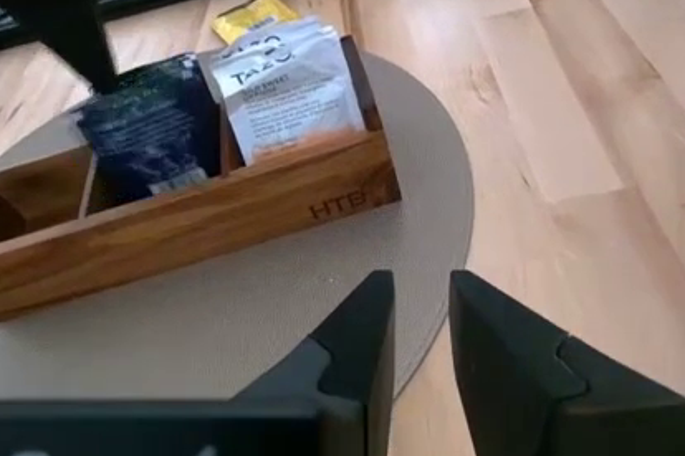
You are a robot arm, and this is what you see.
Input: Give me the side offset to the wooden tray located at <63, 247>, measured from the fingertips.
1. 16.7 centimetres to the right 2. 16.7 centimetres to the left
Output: 2.
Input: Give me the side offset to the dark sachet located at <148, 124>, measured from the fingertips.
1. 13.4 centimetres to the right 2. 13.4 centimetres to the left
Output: 2.
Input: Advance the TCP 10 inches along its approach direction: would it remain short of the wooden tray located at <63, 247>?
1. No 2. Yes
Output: 1.
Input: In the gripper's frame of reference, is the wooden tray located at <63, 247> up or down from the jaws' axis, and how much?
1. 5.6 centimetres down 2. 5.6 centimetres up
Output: 1.
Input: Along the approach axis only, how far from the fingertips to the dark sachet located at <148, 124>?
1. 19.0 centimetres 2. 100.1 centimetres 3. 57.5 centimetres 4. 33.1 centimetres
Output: 1.
